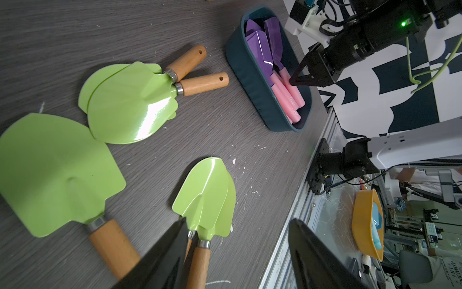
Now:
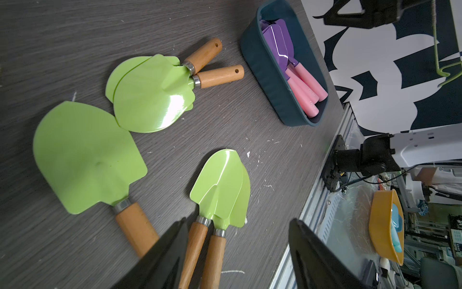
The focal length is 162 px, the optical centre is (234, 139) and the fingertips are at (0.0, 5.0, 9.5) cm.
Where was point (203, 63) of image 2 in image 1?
[186, 71]
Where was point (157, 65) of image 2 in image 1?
[136, 73]
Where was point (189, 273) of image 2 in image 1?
out of view
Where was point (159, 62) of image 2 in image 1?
[139, 70]
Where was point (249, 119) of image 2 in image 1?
[235, 126]
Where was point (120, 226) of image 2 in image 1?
[95, 246]
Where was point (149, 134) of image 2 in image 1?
[128, 145]
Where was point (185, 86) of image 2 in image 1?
[167, 94]
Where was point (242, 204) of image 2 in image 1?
[227, 213]
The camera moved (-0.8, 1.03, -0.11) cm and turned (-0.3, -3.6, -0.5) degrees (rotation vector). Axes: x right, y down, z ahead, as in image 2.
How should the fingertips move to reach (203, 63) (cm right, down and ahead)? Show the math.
Same point in image 1: (186, 71)
Lens distortion: small
Without the rotation = (186, 71) rotated by (0.3, 3.6, 0.5) degrees = (197, 71)
Shift in y = 71 - 63 = 8 px, too small to triangulate
Depth ≈ 23.7 cm
Right of the camera ≈ -4.6 cm
Down from the camera ≈ -10.3 cm
From the fingertips = (right, down, depth) - fingertips = (-4.6, -10.3, 23.7) - (0.0, 5.0, 9.5) = (-4.6, -15.3, 14.2) cm
Is that point where the fingertips would close? no
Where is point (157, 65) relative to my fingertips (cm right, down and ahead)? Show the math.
Same point in image 1: (136, 73)
Lens distortion: small
Without the rotation = (136, 73) rotated by (0.3, 3.6, 0.5) degrees = (150, 74)
Shift in y = 74 - 65 = 9 px, too small to triangulate
Depth ≈ 20.1 cm
Right of the camera ≈ -9.7 cm
Down from the camera ≈ -8.5 cm
From the fingertips = (right, down, depth) - fingertips = (-9.7, -8.5, 20.1) - (0.0, 5.0, 9.5) = (-9.7, -13.5, 10.6) cm
Is that point where the fingertips would close? no
